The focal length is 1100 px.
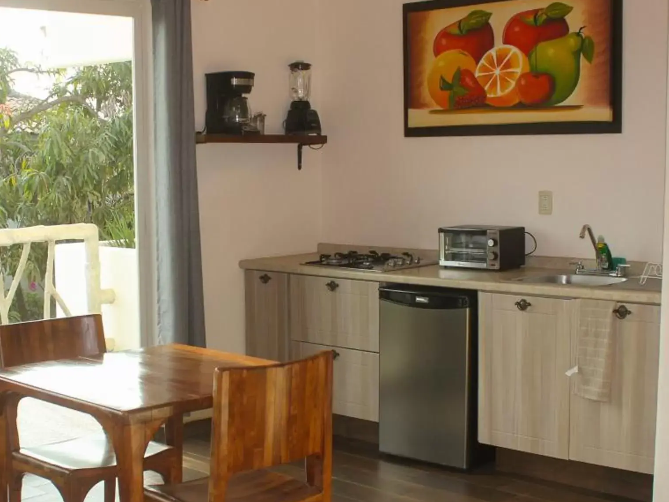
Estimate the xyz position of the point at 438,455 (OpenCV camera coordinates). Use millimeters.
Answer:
(474, 937, 5070)

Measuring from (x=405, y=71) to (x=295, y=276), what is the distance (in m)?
1.21

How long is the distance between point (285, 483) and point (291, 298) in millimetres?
2493

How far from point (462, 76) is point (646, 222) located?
1.20m

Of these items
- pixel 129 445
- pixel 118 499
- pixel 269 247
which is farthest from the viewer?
pixel 269 247

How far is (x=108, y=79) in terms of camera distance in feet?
17.7

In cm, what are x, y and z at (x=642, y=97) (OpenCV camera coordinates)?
(135, -67, 503)

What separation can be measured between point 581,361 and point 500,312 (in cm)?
44

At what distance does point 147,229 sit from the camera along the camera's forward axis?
5508 millimetres

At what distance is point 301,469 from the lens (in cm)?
523

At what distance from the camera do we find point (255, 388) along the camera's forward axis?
2.96m

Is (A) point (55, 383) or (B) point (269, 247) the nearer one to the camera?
(A) point (55, 383)

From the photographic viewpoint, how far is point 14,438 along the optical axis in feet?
11.7

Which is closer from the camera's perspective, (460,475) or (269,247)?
(460,475)

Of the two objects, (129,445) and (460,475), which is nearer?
(129,445)

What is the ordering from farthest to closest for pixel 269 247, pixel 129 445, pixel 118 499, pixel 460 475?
pixel 269 247 > pixel 460 475 > pixel 118 499 > pixel 129 445

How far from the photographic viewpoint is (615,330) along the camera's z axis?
178 inches

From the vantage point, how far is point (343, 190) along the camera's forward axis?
620cm

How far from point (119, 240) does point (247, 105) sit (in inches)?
38.5

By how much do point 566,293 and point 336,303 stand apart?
126 centimetres

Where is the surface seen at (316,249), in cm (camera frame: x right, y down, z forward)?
(-10, -1, 635)

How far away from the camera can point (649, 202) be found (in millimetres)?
5032

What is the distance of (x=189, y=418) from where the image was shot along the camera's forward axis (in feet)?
18.6
